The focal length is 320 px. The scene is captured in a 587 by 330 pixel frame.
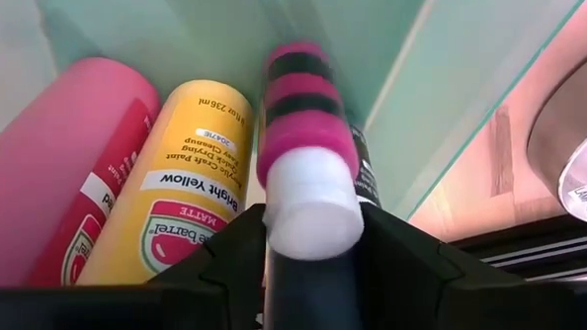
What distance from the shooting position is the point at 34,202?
98 millimetres

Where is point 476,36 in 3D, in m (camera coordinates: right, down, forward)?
(0.088, -0.062, 0.154)

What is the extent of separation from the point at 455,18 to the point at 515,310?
0.468ft

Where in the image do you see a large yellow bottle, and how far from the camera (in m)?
[171, 203], 0.106 m

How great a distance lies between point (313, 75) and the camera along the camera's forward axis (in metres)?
0.12

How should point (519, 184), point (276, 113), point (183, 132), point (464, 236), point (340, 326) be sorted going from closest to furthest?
1. point (340, 326)
2. point (276, 113)
3. point (183, 132)
4. point (519, 184)
5. point (464, 236)

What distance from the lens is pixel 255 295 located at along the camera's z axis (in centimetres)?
8.6

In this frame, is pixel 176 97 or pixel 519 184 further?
pixel 519 184

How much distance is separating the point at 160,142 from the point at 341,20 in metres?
0.10

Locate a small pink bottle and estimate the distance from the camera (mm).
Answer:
[305,137], 97 mm

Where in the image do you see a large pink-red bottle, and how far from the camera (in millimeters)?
(58, 177), 106 millimeters

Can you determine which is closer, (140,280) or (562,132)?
(140,280)

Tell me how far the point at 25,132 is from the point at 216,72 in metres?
0.09

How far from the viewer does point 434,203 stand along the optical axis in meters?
0.24

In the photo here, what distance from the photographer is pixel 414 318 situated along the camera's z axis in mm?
72

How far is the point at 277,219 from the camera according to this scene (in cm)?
8.5

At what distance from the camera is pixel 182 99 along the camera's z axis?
147mm

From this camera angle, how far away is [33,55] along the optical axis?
158 millimetres

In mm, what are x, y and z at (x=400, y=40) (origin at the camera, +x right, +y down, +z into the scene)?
(52, -60, 155)

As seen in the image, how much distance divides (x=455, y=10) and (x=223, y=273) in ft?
0.50
